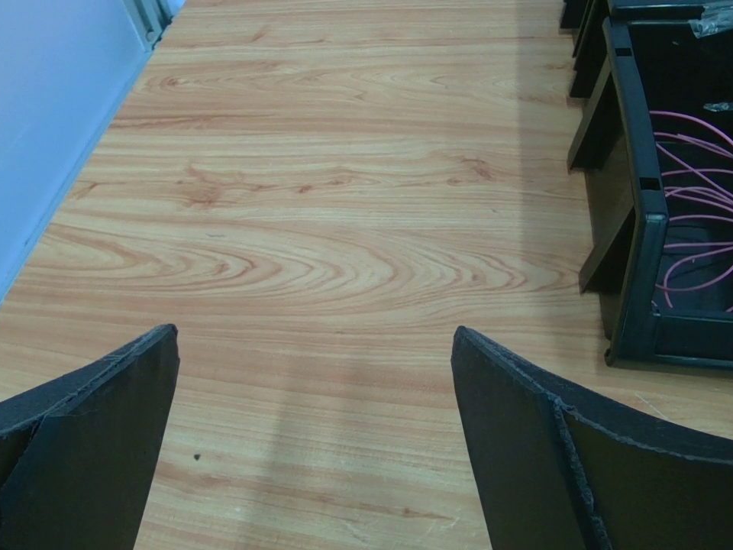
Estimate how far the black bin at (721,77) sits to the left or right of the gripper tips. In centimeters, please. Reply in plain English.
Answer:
Seen from the wrist camera, the black bin at (721,77) is offset from the fingertips by 22.0 cm to the right.
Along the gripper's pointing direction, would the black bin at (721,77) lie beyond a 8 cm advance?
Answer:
Yes
